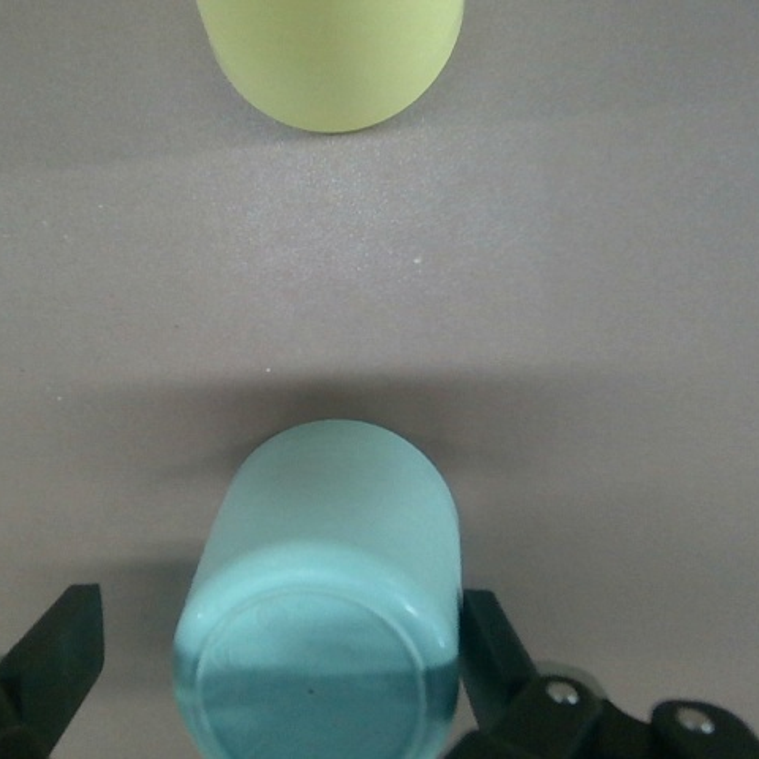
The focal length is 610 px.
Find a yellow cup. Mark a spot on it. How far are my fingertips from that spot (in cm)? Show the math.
Where the fingertips would meet: at (287, 604), depth ~ 16.4 cm
Yellow cup: at (321, 64), depth ~ 14.4 cm
Forward = object depth - fingertip depth = 14.4 - 16.4 = -2.0 cm
Right of the fingertips ~ 0.9 cm
Down from the fingertips ~ -13.5 cm
Distance = sqrt(forward**2 + right**2 + down**2) = sqrt((-2.0)**2 + 0.9**2 + (-13.5)**2) = 13.7 cm
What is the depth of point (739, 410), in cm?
18.2
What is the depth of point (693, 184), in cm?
17.6
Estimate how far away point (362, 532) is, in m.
0.13
